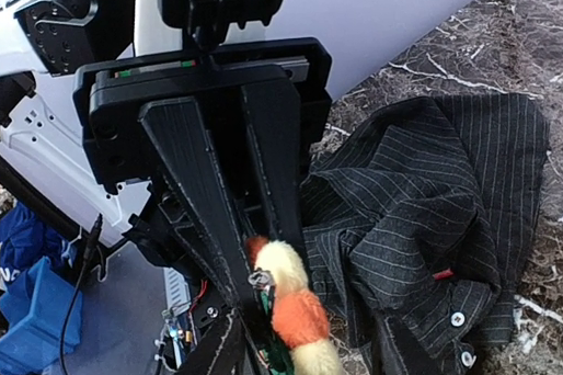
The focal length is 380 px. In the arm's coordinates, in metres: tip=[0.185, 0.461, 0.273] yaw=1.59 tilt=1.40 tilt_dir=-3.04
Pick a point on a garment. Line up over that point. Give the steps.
Garment: pixel (422, 148)
Spot straight below the gripper: (310, 323)
Error right in the picture ~ 0.040 m
Error up in the picture ~ 0.280 m
Picture right, in the arm's axes = (cos(yaw), sin(yaw)) = (cos(1.59), sin(1.59)) = (-0.019, 1.000)
Picture up, in the arm's axes = (-sin(yaw), cos(yaw)) = (-1.000, -0.019)
Move = error right * picture right + error up * picture up = 0.040 * (-0.019, 1.000) + 0.280 * (-1.000, -0.019) = (-0.281, 0.035) m
Goal = tip + move = (0.185, 0.461) + (-0.281, 0.035) = (-0.096, 0.496) m
Distance to move = sqrt((-0.281)**2 + 0.035**2) = 0.283 m
Lined up before the move (within 0.02 m)? 0.283 >= 0.02, so no
